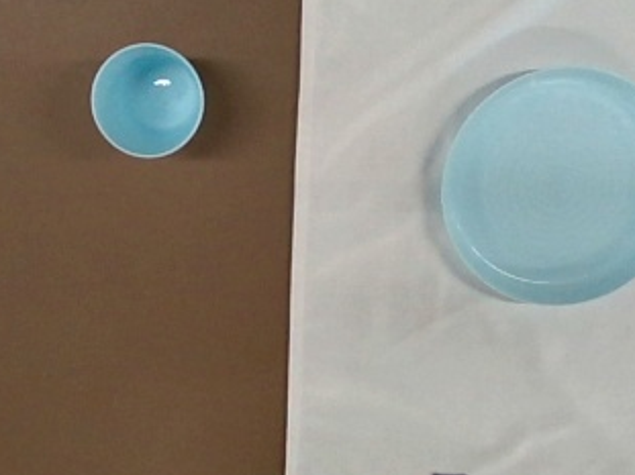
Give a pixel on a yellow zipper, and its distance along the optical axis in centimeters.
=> not in view
How far is the point at column 221, row 425 from me, looking through this camera (centimeters)?
=> 66.2
